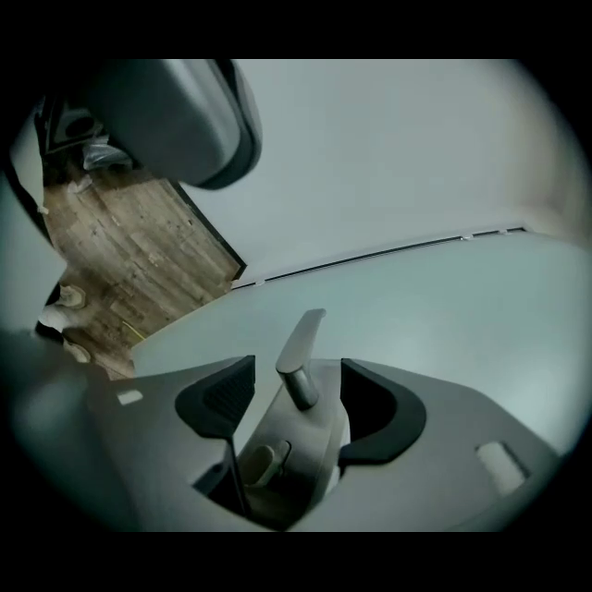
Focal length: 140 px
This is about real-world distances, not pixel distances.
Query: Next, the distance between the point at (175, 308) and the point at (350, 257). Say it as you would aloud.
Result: One hundred eleven centimetres
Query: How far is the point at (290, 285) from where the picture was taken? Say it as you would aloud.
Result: Eighty-two centimetres
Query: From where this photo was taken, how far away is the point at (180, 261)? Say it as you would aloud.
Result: Seventy-six centimetres
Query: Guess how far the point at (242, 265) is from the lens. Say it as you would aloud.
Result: One hundred nineteen centimetres
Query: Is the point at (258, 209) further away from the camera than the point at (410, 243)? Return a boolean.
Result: True
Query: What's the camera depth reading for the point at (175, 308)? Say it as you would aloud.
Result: Seventy-two centimetres
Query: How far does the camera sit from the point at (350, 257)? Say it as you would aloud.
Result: Seventy-four centimetres
